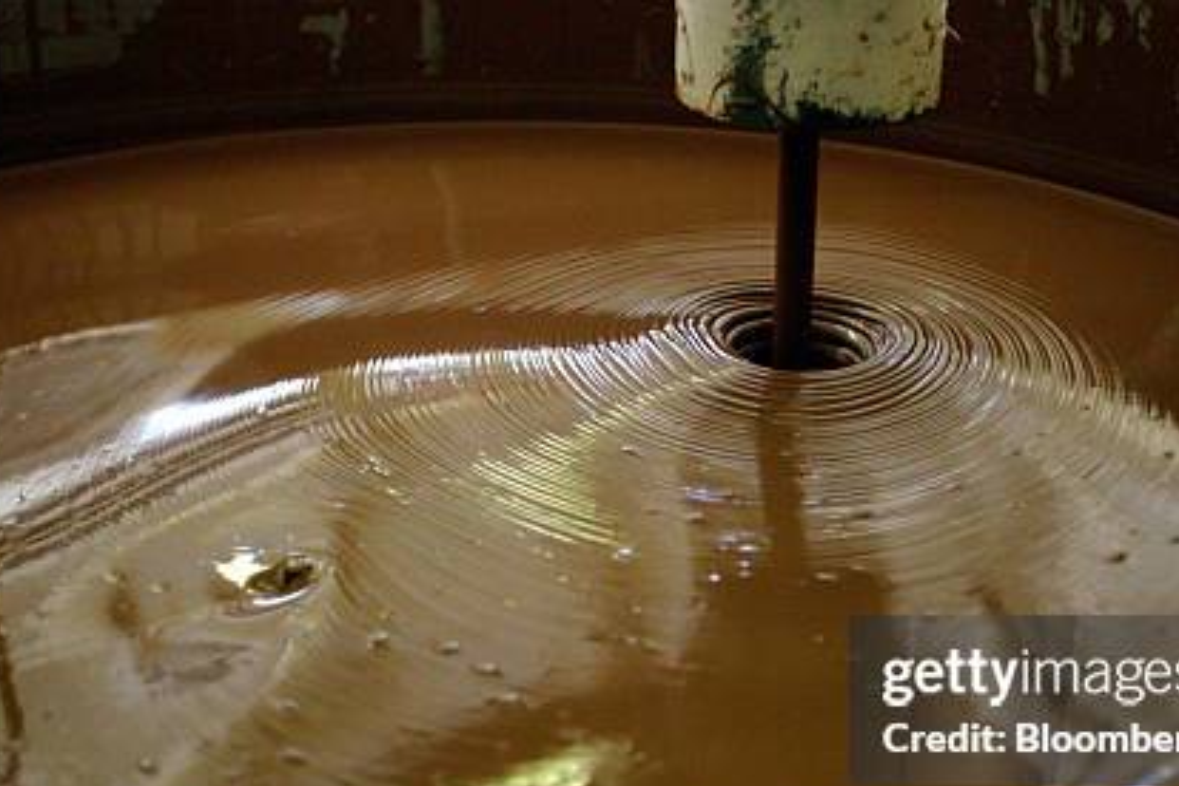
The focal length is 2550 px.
Which is nearer to the camera, would you say: the spot at pixel (793, 568) or the dark metal shaft?
the spot at pixel (793, 568)
How far are the spot at pixel (1106, 647) and the dark metal shaft at (795, 246) from each other?
39 cm
How distant is the spot at pixel (1055, 684) from the spot at pixel (562, 596)?
26 cm
the camera and the spot at pixel (1055, 684) less than 300 cm apart? Write 1 for yes and 0 for no.
1
How far from the camera would you say the spot at pixel (562, 596) is?
135 cm
Find the distance between the spot at pixel (1106, 647) and the camera.
133 cm
